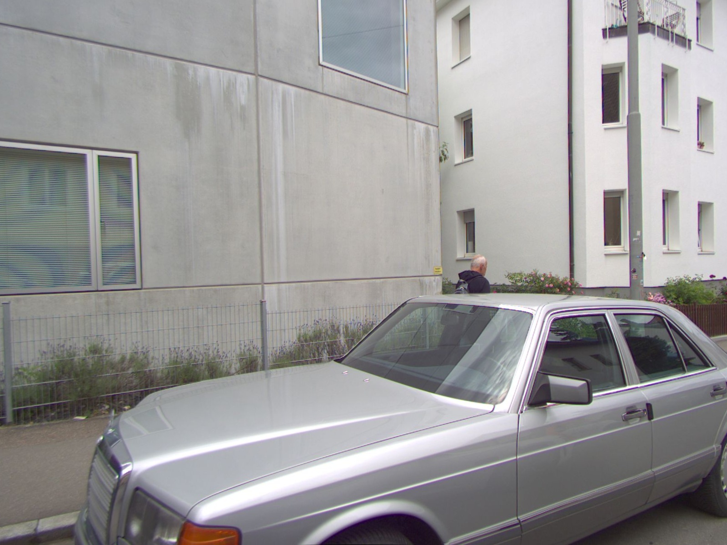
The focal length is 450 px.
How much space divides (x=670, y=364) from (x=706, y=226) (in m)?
15.1

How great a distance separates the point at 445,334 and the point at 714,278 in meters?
13.2

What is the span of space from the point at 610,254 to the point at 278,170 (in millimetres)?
9344

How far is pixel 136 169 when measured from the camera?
5.70 m

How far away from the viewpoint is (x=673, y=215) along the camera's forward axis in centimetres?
1240

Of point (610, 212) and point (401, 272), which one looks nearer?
point (401, 272)

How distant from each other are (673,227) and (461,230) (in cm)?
608

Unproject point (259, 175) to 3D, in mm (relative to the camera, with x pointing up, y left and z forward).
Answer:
(1364, 1510, 6514)

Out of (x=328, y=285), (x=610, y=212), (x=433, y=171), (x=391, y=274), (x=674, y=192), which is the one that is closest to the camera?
(x=328, y=285)

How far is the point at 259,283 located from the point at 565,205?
883 cm

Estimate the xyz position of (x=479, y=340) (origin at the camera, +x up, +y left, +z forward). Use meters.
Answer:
(-0.52, -0.92, 3.56)

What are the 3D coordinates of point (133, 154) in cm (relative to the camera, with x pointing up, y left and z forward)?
(143, 290, 563)

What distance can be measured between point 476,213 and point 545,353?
11.1m

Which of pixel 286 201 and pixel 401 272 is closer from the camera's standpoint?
pixel 286 201

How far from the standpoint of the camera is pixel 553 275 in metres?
12.2

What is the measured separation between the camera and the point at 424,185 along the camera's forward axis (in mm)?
8906

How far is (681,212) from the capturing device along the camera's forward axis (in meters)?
14.0

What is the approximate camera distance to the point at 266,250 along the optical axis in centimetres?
655

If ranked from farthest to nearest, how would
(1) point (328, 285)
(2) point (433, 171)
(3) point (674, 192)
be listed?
(3) point (674, 192) > (2) point (433, 171) > (1) point (328, 285)

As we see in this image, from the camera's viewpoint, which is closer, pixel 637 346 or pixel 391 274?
pixel 637 346

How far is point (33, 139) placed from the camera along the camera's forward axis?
5103mm

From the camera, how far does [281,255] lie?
673 centimetres

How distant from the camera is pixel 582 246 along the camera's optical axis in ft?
37.6
